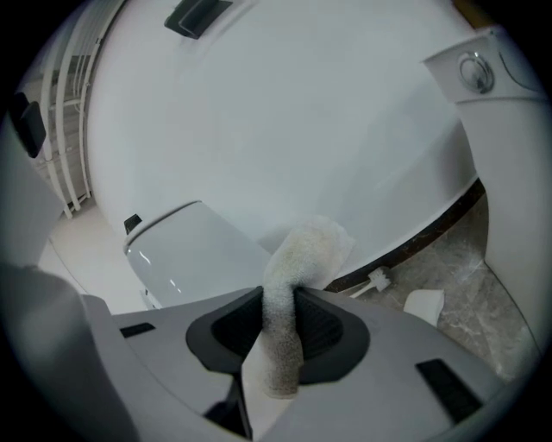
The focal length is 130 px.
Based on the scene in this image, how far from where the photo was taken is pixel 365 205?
325 mm

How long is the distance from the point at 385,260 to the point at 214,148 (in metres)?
0.677

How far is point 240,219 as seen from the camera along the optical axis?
44.5cm

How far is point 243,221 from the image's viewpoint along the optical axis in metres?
0.446

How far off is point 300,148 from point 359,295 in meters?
0.529

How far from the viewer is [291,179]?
0.342 meters

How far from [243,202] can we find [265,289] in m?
0.346

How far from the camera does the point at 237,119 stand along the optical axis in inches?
11.38

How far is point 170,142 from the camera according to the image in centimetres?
34.9

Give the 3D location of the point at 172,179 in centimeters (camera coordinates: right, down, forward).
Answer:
(-42.7, -16.7, 42.8)

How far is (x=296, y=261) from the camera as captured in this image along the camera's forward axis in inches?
3.99

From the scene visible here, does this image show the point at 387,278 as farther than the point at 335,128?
Yes

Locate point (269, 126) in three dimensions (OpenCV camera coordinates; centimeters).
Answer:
(-1.9, -24.1, 28.7)

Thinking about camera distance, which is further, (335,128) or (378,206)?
(378,206)

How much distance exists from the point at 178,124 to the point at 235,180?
0.299m

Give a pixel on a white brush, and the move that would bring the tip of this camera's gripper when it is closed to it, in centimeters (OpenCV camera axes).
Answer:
[373, 280], offset (33.9, 15.4, 25.7)

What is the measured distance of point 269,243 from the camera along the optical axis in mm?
468
